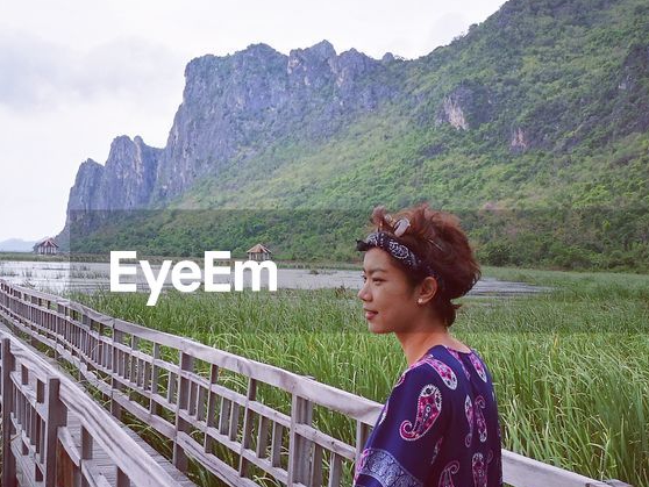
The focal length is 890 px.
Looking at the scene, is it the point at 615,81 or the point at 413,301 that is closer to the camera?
the point at 413,301

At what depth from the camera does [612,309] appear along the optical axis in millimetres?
21297

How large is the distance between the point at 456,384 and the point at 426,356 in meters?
0.09

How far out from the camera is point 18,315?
17597 millimetres

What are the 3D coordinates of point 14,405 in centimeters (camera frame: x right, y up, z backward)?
(-198, -103, -559)

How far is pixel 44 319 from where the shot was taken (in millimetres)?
14791

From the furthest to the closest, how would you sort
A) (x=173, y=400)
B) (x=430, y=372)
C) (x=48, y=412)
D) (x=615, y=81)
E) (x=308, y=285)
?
(x=615, y=81) → (x=308, y=285) → (x=173, y=400) → (x=48, y=412) → (x=430, y=372)

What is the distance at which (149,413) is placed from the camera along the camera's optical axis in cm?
790

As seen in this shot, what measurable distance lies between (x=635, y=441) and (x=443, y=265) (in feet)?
12.5

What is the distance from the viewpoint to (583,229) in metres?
52.7

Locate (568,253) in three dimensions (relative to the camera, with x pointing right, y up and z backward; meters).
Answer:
(13.27, -0.62, -49.26)

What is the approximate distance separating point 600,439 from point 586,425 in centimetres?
20

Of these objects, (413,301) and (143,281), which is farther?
(143,281)

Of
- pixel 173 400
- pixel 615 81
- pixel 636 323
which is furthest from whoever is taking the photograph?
pixel 615 81

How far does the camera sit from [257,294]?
70.7 ft

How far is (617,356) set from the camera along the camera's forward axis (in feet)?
27.3

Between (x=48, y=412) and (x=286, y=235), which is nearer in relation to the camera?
(x=48, y=412)

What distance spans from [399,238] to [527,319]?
1580 cm

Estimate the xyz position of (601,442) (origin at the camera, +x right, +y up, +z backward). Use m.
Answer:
(1.61, -1.16, -5.22)

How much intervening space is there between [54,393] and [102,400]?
6522 millimetres

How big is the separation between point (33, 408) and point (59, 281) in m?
33.3

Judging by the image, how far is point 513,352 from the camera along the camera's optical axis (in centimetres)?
889

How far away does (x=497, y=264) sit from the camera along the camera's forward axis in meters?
50.2
